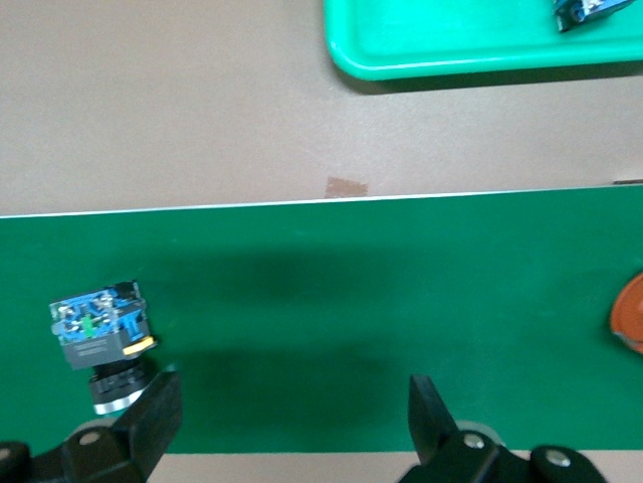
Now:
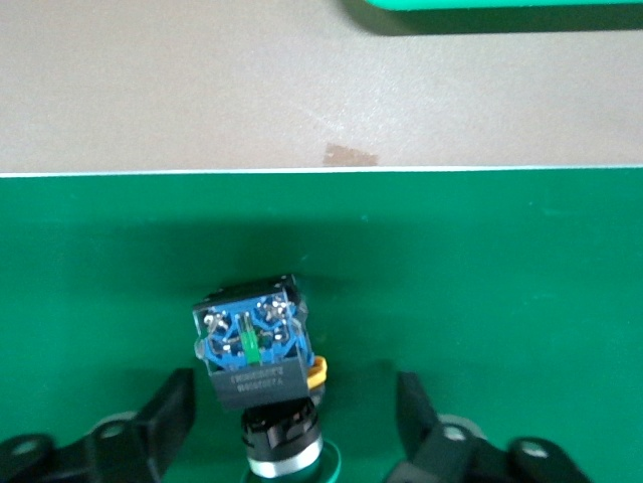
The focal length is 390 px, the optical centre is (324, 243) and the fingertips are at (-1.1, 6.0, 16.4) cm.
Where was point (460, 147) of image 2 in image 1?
[432, 176]
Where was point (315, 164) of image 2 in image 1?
[320, 193]
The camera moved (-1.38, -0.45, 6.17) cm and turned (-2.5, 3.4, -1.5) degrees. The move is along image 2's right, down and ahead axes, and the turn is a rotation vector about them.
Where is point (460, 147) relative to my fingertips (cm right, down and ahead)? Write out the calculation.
Same point in image 1: (432, 176)
Lens distortion: small
With the camera's turn undone = (432, 176) rotated by (2.5, -3.4, 1.5) degrees = (410, 162)
Disparity in x = 410 − 460 = -50 px
Pixels from centre = 410 − 324 = 86 px
Depth = (focal length × move right − pixels from centre × move ahead) ÷ disparity = (390 × (-1.38) − 86 × 6.17) ÷ (-50) = (-538.2 − 530.62) ÷ (-50) = -1068.82 ÷ (-50) = 21.4 cm
Right of the camera = (x − centre x) × depth ÷ focal length = (460 − 324) × 21.4 ÷ 390 = 7.5 cm
Down from the camera = (y − centre y) × depth ÷ focal length = (147 − 243) × 21.4 ÷ 390 = -5.3 cm
Offset = (right, down, depth) − fingertips = (7.5, -5.3, 21.4) − (-1.1, 6.0, 16.4) = (8.6, -11.3, 5.0) cm
Is that point where the fingertips would close? no
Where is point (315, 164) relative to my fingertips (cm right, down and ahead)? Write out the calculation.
Same point in image 1: (320, 193)
Lens distortion: small
With the camera's turn undone = (320, 193) rotated by (2.5, -3.4, 1.5) degrees = (298, 175)
Disparity in x = 298 − 315 = -17 px
Pixels from centre = 298 − 324 = -26 px
Depth = (focal length × move right − pixels from centre × move ahead) ÷ disparity = (390 × (-1.38) − (-26) × 6.17) ÷ (-17) = (-538.2 − (-160.42)) ÷ (-17) = -377.78 ÷ (-17) = 22.2 cm
Right of the camera = (x − centre x) × depth ÷ focal length = (315 − 324) × 22.2 ÷ 390 = -0.5 cm
Down from the camera = (y − centre y) × depth ÷ focal length = (164 − 243) × 22.2 ÷ 390 = -4.5 cm
Offset = (right, down, depth) − fingertips = (-0.5, -4.5, 22.2) − (-1.1, 6.0, 16.4) = (0.6, -10.5, 5.8) cm
Is that point where the fingertips would close? no
